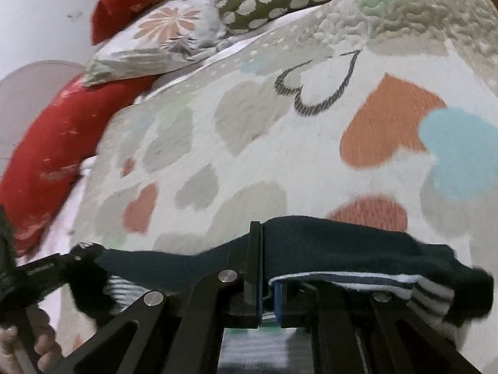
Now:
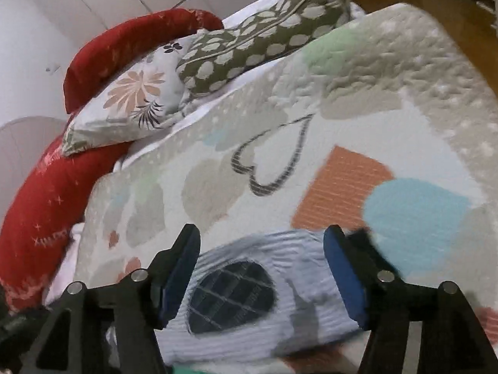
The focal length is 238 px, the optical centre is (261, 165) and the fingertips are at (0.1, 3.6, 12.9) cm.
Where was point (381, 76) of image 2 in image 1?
[429, 26]
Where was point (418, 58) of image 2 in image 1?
[465, 15]
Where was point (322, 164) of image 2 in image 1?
[372, 89]
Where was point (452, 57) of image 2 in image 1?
[495, 20]
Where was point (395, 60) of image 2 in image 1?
[444, 13]
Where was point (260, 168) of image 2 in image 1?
[306, 91]
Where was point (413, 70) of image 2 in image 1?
[459, 25]
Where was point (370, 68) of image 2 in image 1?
[420, 16]
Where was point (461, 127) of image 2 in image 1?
out of view
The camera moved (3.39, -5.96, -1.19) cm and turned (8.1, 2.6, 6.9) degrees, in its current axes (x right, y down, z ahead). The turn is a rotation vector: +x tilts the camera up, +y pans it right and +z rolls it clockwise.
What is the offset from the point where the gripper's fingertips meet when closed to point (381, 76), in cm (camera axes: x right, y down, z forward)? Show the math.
In image 1: (429, 26)
Lens distortion: too large to triangulate
Depth by eye ≈ 25.0 cm
Right of the camera ≈ 14.7 cm
Down from the camera ≈ -10.9 cm
From the fingertips = (right, down, depth) - fingertips = (14.7, -10.9, 25.0) - (0.1, 3.6, 12.9) = (14.6, -14.5, 12.1) cm
Would closing now pinch that exact spot? no
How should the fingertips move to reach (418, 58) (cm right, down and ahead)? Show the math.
In image 1: (465, 15)
Lens distortion: too large to triangulate
Depth by eye ≈ 20.4 cm
Right of the camera ≈ 17.6 cm
Down from the camera ≈ -12.0 cm
From the fingertips = (right, down, depth) - fingertips = (17.6, -12.0, 20.4) - (0.1, 3.6, 12.9) = (17.5, -15.6, 7.5) cm
Would closing now pinch that exact spot? no
